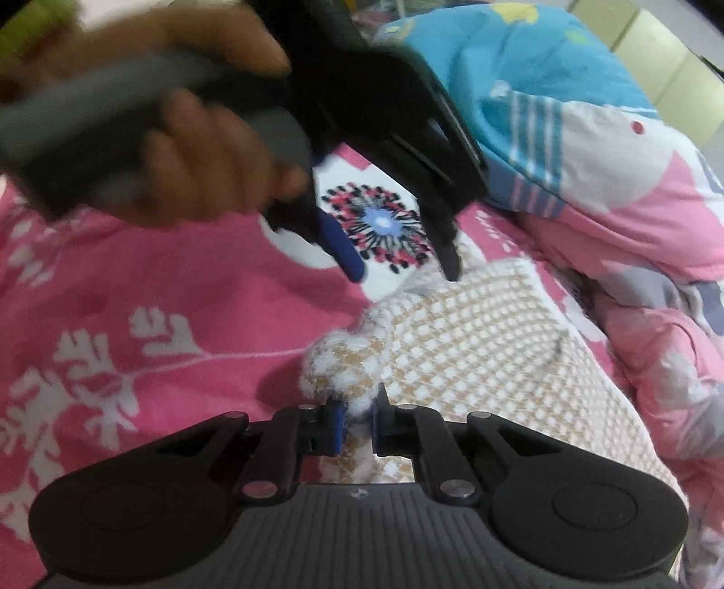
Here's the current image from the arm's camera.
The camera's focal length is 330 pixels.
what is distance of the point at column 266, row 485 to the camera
5.8 cm

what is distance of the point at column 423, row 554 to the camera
4.1 cm

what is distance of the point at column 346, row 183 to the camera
29.8 cm

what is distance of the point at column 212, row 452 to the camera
6.6 cm

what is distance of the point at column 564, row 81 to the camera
38.0 cm

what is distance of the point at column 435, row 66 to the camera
38.0 cm

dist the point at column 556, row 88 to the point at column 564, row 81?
3.1 cm

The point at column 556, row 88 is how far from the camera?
38.3 cm

